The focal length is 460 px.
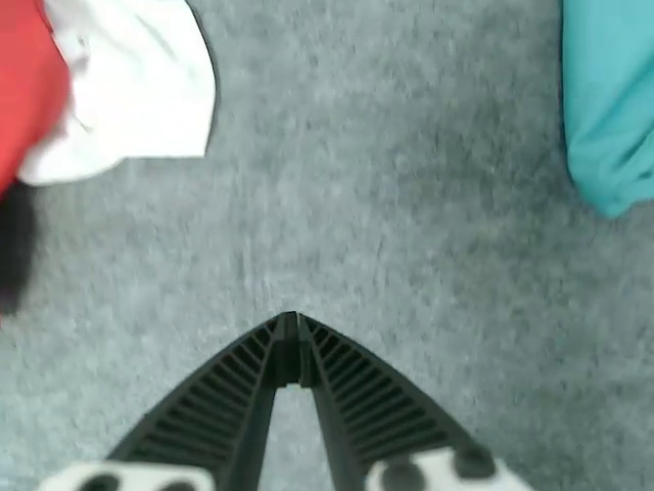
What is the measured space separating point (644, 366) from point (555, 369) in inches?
1.89

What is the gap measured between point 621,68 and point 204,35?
226 mm

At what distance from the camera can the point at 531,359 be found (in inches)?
10.28

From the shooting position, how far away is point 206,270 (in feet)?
0.906

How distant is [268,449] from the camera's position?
0.273 meters

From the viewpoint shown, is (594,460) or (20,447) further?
(20,447)

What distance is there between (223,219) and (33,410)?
169mm

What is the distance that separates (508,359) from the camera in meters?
0.262

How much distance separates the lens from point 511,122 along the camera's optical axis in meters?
0.260

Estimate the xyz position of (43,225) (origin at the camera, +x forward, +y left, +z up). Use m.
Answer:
(0.285, 0.174, 0.013)

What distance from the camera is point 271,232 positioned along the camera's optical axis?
272 mm

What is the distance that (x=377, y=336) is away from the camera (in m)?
0.268

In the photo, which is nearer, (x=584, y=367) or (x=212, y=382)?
(x=212, y=382)

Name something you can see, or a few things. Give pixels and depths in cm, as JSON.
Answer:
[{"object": "red shirt", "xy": [21, 91], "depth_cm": 23.2}]

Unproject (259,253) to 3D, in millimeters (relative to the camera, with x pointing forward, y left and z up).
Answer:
(273, 40, -4)

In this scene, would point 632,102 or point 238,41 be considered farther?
point 238,41

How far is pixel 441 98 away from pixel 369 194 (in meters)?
0.068

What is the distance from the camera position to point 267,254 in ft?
0.894
